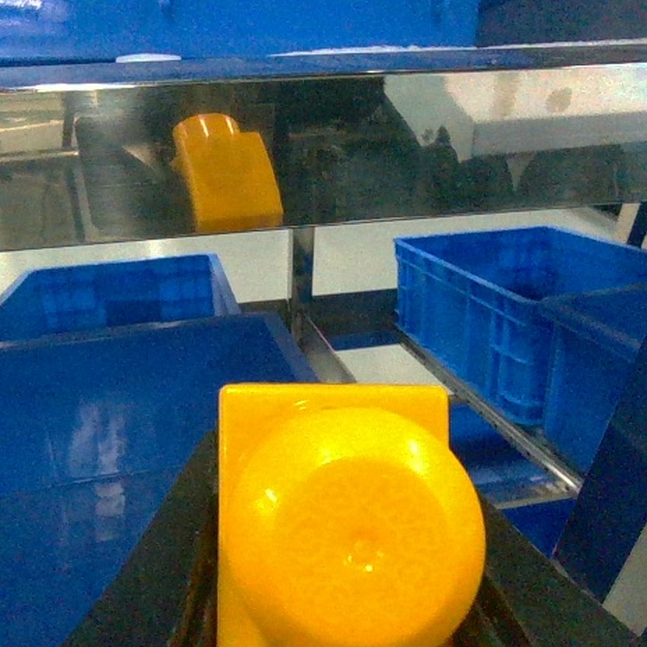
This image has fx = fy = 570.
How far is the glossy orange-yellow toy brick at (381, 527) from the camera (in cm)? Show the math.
Real size ≈ 3.0 cm
Endpoints: (219, 527), (484, 527)
Size in pixels = 484 - 219 = 265 px
Distance from the camera = focal length × real size / size in pixels = 570 × 3.0 / 265 = 6.5 cm
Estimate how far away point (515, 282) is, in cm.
107.1
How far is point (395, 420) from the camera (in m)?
0.068
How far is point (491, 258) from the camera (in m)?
1.054
